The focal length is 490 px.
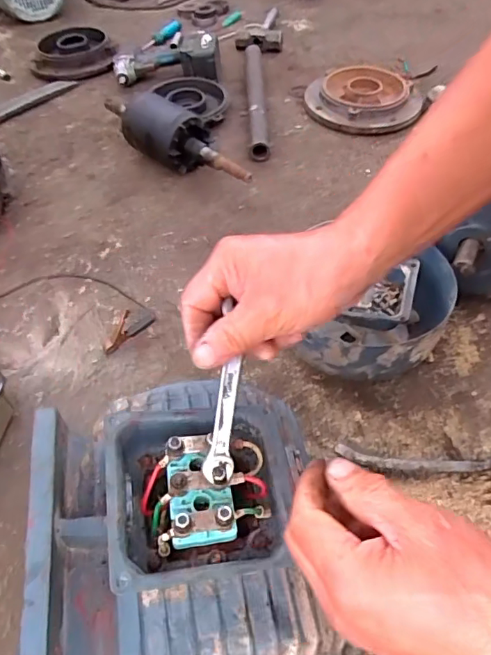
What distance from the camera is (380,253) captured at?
29.6cm

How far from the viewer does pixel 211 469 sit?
12.04 inches

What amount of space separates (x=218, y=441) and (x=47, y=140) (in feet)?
3.015

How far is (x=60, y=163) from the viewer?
973mm

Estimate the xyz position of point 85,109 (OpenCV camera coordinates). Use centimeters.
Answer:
(-36.5, -49.7, 112.7)

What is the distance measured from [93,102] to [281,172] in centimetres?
51.0

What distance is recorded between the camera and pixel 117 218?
2.821ft

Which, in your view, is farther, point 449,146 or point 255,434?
point 255,434

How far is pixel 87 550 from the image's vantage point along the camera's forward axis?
1.164 ft

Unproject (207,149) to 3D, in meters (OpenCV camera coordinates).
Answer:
(-0.067, -0.316, 0.875)

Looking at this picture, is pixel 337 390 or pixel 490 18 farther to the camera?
pixel 490 18

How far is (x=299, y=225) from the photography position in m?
0.848

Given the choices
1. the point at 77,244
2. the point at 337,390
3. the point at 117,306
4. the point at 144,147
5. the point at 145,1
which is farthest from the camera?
the point at 145,1

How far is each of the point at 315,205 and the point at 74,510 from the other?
2.153 ft

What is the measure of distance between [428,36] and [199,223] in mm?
810

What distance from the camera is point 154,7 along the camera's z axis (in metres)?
1.470

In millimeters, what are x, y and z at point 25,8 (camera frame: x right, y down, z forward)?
(-622, -901, 1397)

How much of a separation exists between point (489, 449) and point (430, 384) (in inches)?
3.95

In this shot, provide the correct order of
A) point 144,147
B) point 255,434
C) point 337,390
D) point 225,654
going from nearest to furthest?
point 225,654 < point 255,434 < point 337,390 < point 144,147

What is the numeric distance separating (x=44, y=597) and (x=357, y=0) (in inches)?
60.22

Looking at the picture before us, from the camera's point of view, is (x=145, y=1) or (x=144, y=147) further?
(x=145, y=1)

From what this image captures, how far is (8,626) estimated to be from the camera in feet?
1.581

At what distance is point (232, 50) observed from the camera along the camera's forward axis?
123.3 cm
